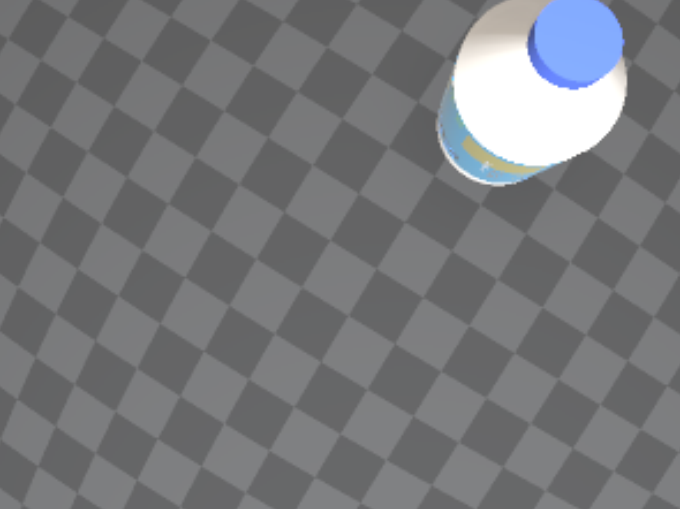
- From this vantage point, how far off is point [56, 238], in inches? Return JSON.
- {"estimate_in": 17.0}
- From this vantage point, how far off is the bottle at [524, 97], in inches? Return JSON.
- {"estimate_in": 10.1}
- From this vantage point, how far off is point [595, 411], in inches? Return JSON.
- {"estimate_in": 16.2}
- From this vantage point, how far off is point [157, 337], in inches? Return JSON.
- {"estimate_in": 16.9}
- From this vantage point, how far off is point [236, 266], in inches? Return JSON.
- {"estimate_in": 16.7}
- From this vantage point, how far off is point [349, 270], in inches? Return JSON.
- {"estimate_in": 16.5}
